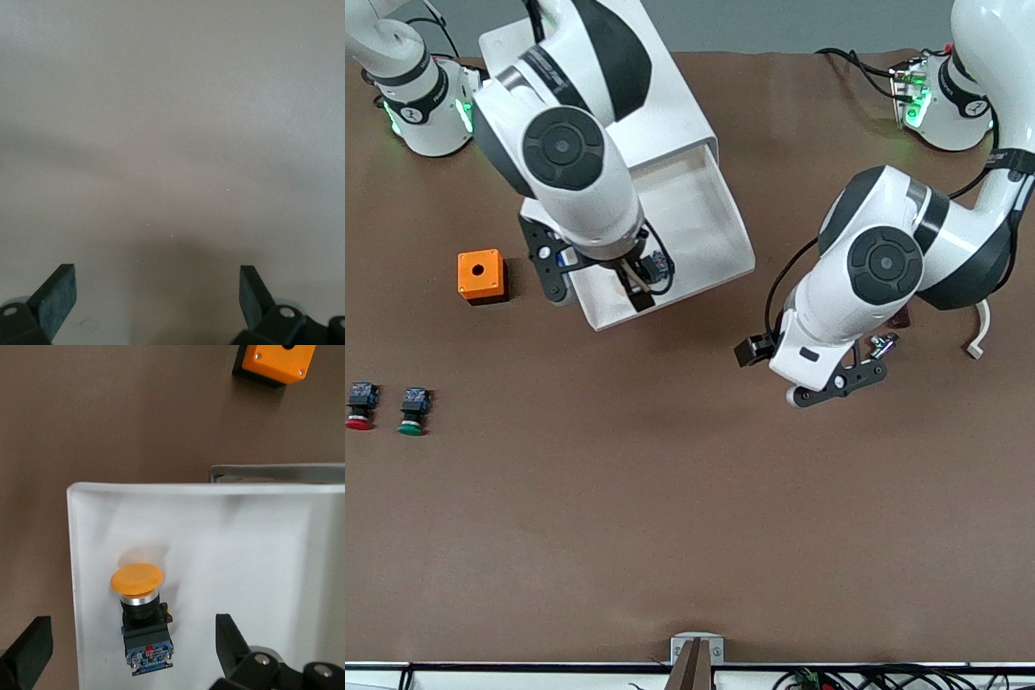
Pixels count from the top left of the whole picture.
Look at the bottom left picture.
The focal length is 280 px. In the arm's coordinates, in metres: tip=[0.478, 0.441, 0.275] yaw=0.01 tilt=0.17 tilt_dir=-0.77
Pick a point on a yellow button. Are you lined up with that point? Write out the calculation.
Yellow button: pixel (139, 615)
Spot straight below the gripper: (130, 588)
Offset right in the picture ≈ 0.006 m
Offset up in the picture ≈ -0.023 m
Picture right, in the arm's axes = (cos(yaw), sin(yaw)) = (cos(0.01), sin(0.01)) = (1.000, 0.010)
Picture up, in the arm's axes = (-sin(yaw), cos(yaw)) = (-0.010, 1.000)
Move = offset right × picture right + offset up × picture up = 0.006 × (1.000, 0.010) + (-0.023) × (-0.010, 1.000) = (0.006, -0.023) m
Target = tip + move = (0.478, 0.441) + (0.006, -0.023) = (0.484, 0.418) m
Distance to move = √(0.006² + (-0.023)²) = 0.024 m
Lined up (within 0.02 m)? 0.024 ≥ 0.02, so no
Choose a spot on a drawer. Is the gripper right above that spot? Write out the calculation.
Drawer: pixel (237, 554)
Spot straight below the gripper: (130, 588)
Offset right in the picture ≈ 0.089 m
Offset up in the picture ≈ 0.013 m
Picture right, in the arm's axes = (cos(yaw), sin(yaw)) = (cos(0.01), sin(0.01)) = (1.000, 0.010)
Picture up, in the arm's axes = (-sin(yaw), cos(yaw)) = (-0.010, 1.000)
Move = offset right × picture right + offset up × picture up = 0.089 × (1.000, 0.010) + 0.013 × (-0.010, 1.000) = (0.089, 0.014) m
Target = tip + move = (0.478, 0.441) + (0.089, 0.014) = (0.567, 0.455) m
Distance to move = √(0.089² + 0.014²) = 0.090 m
Lined up (within 0.02 m)? 0.090 ≥ 0.02, so no
